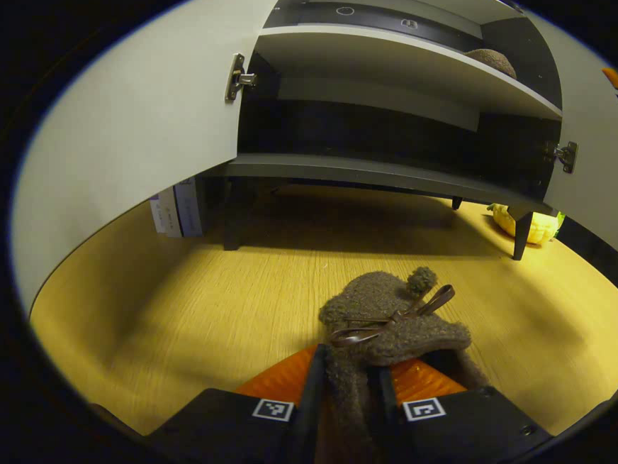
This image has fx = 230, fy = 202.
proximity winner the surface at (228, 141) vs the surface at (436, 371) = the surface at (436, 371)
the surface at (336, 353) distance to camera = 10.4cm
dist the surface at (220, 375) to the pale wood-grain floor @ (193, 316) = 7.5cm
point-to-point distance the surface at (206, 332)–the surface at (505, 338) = 29.1cm
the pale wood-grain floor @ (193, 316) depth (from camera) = 18.4cm
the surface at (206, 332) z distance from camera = 16.8cm
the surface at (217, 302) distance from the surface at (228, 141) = 18.1cm
